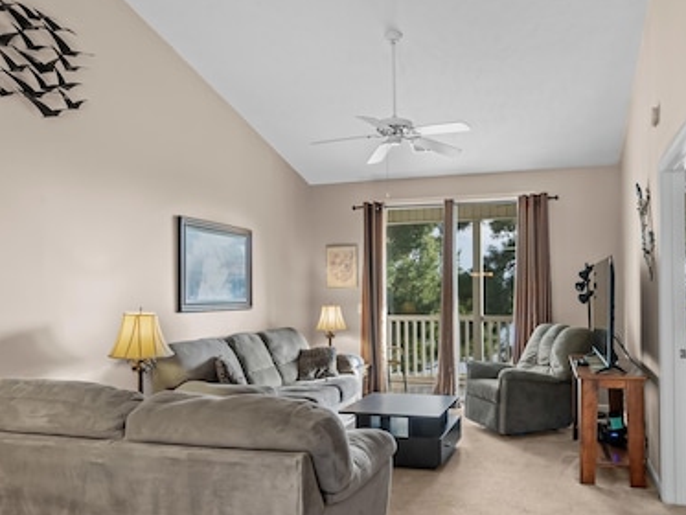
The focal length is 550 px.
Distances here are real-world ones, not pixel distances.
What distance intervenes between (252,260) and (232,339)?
106 centimetres

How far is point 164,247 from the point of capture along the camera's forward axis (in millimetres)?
4722

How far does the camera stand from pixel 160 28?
4566 millimetres

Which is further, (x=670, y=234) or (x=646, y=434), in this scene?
(x=646, y=434)

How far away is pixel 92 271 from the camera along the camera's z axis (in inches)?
157

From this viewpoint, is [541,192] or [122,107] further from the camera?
[541,192]

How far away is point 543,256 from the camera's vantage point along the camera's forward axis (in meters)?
5.87

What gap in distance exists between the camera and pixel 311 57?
4568 mm

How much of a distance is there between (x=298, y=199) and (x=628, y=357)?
164 inches

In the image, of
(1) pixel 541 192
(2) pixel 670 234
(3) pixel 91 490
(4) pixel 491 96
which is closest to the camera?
(3) pixel 91 490

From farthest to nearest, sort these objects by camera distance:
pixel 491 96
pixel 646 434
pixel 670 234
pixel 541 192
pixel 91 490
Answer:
pixel 541 192 → pixel 491 96 → pixel 646 434 → pixel 670 234 → pixel 91 490

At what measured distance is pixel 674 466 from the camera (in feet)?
9.76

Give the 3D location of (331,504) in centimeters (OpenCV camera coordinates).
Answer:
(-3, 84, 184)

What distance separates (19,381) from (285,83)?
3516 millimetres

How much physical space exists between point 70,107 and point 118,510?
2838 millimetres

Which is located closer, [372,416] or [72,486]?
[72,486]

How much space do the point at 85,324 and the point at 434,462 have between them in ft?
8.42

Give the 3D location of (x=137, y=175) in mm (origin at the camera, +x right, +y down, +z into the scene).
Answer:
(-1521, -601, 4433)

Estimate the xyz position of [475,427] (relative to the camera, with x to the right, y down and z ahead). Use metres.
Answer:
(1.24, 1.59, 4.93)

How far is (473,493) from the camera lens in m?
3.31

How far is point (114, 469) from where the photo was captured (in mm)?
1897

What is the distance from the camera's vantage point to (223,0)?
4123mm

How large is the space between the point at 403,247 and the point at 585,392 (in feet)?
11.9
